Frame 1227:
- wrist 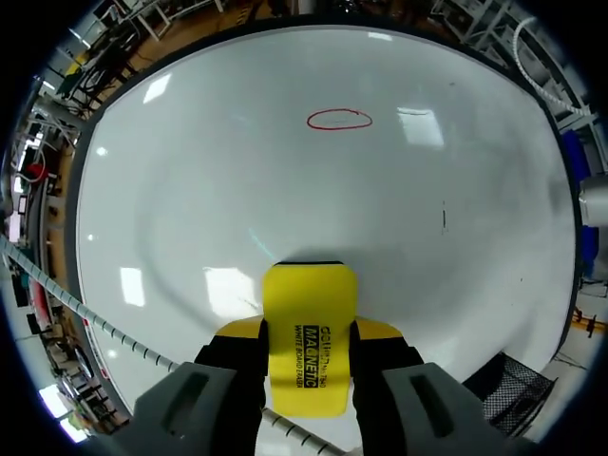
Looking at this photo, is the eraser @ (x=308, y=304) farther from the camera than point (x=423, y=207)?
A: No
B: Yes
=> A: No
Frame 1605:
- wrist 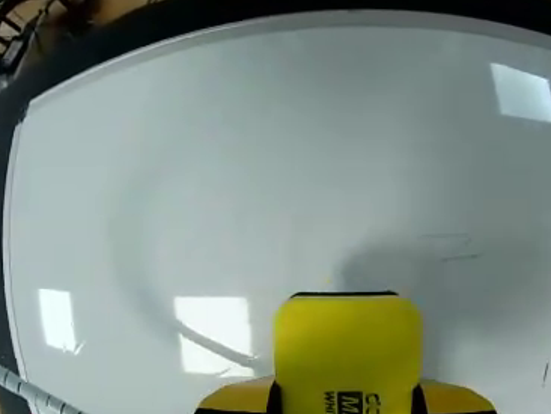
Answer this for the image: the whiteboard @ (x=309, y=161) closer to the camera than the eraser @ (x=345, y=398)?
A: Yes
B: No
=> B: No
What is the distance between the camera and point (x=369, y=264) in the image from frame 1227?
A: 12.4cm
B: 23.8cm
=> A: 12.4cm
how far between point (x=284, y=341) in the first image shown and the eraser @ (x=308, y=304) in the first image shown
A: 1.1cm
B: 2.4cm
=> B: 2.4cm
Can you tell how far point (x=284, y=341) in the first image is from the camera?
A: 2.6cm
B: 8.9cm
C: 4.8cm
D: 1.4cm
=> B: 8.9cm
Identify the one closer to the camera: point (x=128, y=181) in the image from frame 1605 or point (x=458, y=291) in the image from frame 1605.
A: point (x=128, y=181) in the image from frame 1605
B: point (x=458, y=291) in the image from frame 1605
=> B: point (x=458, y=291) in the image from frame 1605
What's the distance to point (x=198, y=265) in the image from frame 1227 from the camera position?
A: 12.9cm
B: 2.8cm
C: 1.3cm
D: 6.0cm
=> A: 12.9cm
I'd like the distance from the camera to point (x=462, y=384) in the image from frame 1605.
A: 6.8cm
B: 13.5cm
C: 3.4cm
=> B: 13.5cm
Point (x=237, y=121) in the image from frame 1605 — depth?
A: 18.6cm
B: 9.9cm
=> A: 18.6cm
